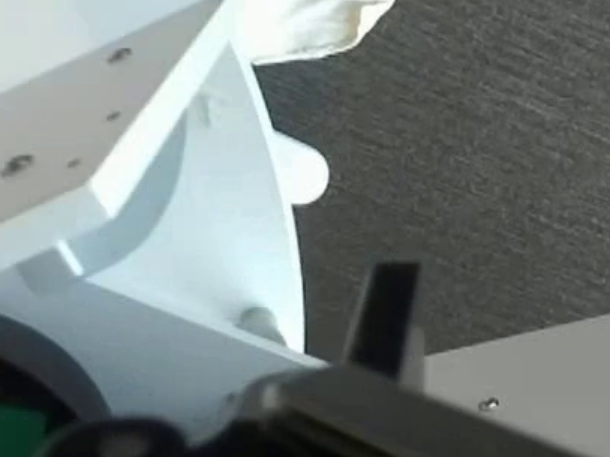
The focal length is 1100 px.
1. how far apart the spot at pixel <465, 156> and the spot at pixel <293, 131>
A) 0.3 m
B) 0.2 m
B
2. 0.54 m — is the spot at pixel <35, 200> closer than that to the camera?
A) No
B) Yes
B
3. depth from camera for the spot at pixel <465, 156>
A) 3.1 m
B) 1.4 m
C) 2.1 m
B
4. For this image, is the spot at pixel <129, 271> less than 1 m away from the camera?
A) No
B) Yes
B
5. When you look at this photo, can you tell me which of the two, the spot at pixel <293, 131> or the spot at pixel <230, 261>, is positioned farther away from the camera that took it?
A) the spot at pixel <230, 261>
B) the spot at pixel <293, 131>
B
